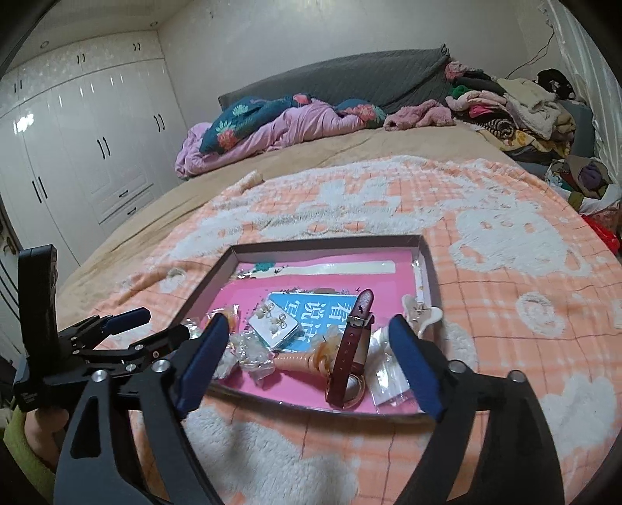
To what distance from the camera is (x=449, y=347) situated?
18.9cm

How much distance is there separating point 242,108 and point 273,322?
5.214 feet

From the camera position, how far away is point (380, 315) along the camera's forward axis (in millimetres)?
251

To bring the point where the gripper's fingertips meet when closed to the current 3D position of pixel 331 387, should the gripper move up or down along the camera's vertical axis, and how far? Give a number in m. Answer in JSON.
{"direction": "down", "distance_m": 0.070}

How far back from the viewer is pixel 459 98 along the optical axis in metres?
1.065

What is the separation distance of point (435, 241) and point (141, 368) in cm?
37.8

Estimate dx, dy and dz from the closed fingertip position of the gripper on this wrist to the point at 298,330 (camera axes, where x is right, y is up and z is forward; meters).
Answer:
(-0.013, -0.046, 0.123)

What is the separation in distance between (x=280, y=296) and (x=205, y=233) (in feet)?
1.208

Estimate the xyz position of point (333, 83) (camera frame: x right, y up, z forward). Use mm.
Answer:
(205, 1412, 1587)

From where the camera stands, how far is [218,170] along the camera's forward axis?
4.626ft

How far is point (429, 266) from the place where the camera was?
251mm

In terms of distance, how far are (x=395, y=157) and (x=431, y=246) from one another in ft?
1.489

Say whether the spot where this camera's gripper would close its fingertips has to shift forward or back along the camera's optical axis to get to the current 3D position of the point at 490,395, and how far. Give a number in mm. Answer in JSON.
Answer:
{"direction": "back", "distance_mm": 77}

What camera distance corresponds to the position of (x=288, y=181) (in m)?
0.734

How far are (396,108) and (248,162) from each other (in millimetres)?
1223

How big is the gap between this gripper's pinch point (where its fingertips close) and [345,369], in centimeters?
7.0

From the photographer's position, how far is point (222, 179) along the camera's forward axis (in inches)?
44.62

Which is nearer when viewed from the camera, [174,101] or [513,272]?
[513,272]

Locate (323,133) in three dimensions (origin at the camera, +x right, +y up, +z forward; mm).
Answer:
(87, 736, 1313)

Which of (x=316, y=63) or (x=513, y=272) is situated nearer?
(x=513, y=272)

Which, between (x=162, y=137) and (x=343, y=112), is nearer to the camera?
(x=343, y=112)

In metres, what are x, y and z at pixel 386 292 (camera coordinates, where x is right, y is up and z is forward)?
(0.094, -0.045, 0.276)

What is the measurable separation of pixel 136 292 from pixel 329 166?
2.281ft

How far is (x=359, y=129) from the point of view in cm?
130.1

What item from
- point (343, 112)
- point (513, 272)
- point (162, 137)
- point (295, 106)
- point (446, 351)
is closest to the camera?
point (446, 351)

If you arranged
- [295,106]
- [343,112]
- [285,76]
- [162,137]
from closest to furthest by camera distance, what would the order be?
[343,112]
[295,106]
[285,76]
[162,137]

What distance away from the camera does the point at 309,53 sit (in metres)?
1.589
